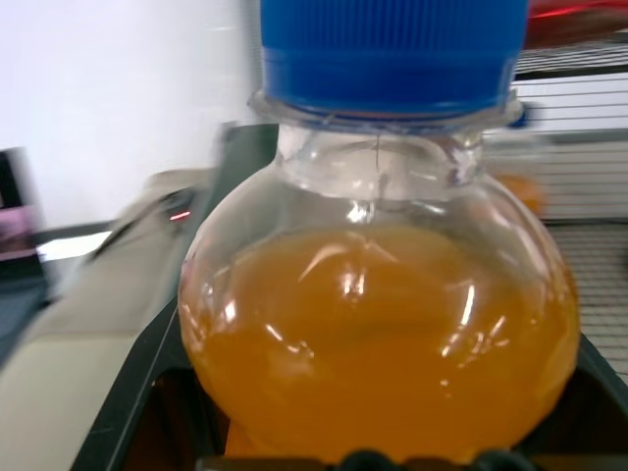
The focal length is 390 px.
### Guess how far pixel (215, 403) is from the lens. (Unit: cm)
6.6 cm from the camera.

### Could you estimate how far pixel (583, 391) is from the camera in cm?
Roughly 6.6 cm from the viewpoint.

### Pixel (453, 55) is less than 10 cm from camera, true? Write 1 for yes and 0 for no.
1

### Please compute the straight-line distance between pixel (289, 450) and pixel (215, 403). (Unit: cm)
1.5 cm

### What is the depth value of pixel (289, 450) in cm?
6.3 cm.

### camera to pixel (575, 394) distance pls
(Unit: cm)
Roughly 6.7 cm from the viewpoint.

